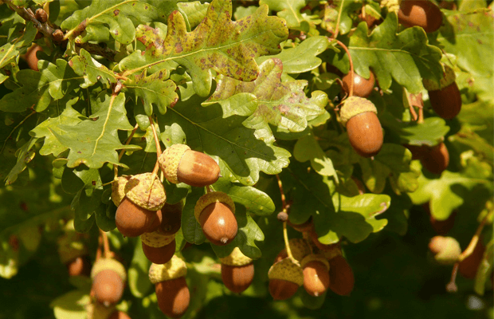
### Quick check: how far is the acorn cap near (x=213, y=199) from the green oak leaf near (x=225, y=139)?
2.7 centimetres

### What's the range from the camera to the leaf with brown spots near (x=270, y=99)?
30.1 centimetres

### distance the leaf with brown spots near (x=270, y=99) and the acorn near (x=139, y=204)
7.2 centimetres

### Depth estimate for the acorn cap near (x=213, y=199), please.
28.2 centimetres

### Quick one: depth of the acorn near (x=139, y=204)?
26.6 centimetres

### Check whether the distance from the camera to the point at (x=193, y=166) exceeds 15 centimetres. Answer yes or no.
Yes

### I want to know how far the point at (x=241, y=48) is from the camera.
27.6 centimetres

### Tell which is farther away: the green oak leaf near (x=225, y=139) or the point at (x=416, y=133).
The point at (x=416, y=133)

